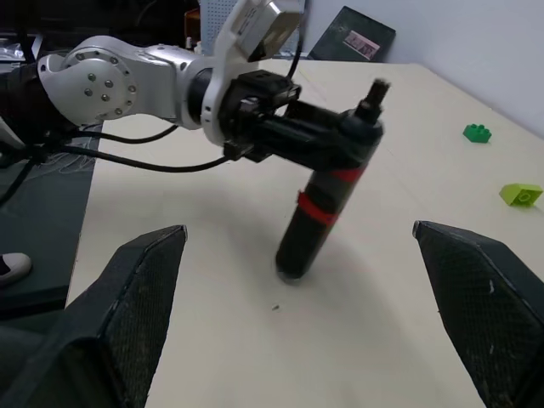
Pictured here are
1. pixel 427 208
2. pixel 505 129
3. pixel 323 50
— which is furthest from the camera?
pixel 323 50

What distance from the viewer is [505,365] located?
6.4 centimetres

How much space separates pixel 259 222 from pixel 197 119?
130mm

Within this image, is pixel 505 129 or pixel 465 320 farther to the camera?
pixel 505 129

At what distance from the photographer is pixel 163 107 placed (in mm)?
257

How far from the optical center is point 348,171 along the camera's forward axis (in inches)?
8.47

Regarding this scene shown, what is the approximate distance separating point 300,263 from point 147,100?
175 mm

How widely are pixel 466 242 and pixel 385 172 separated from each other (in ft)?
1.282

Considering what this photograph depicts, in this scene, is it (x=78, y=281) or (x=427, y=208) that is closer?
(x=78, y=281)

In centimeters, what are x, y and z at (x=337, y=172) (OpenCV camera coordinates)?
(4.5, -2.1, 21.6)

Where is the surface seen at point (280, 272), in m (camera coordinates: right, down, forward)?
(0.011, 0.060, 0.301)

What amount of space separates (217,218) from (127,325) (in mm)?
280

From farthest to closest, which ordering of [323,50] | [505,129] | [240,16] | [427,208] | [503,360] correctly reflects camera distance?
[323,50], [505,129], [427,208], [240,16], [503,360]

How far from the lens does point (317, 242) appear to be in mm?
259

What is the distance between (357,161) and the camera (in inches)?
8.24

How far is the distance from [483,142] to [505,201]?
17.2 centimetres

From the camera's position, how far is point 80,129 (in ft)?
0.929

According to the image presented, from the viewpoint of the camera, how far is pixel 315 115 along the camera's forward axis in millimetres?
251

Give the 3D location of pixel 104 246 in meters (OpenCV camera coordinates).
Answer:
(-0.145, 0.036, 0.298)

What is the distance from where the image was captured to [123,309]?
0.202 feet

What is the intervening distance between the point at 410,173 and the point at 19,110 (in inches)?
17.12

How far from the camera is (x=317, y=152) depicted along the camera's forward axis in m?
0.211

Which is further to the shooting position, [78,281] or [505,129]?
[505,129]
